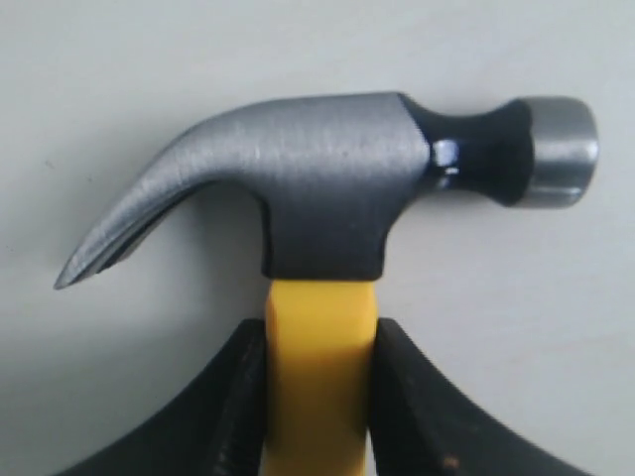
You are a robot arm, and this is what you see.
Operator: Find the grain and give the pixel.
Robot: I can't see the grain here.
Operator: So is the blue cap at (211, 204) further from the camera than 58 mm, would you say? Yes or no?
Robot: I don't see any blue cap in this image.
